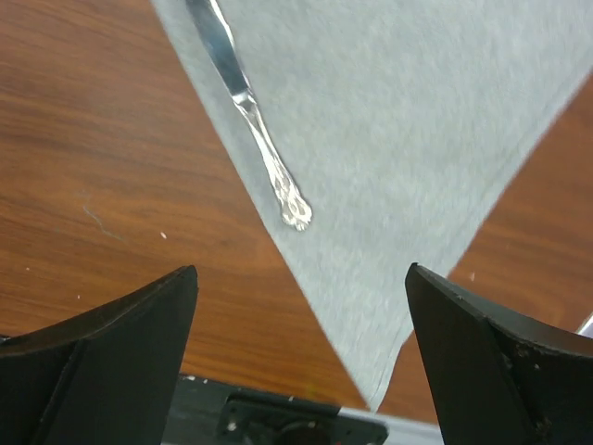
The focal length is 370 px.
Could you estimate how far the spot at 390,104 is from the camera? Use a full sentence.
The spot at 390,104 has a depth from the camera of 276mm.
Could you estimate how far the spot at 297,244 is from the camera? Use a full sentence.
The spot at 297,244 has a depth from the camera of 327mm.
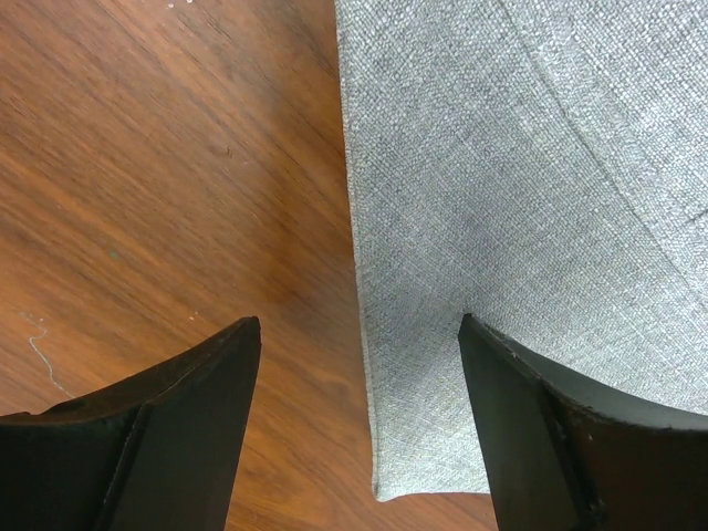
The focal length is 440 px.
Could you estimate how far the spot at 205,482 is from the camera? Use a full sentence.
The spot at 205,482 has a depth from the camera of 99mm.
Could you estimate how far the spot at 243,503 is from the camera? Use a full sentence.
The spot at 243,503 has a depth from the camera of 242mm.
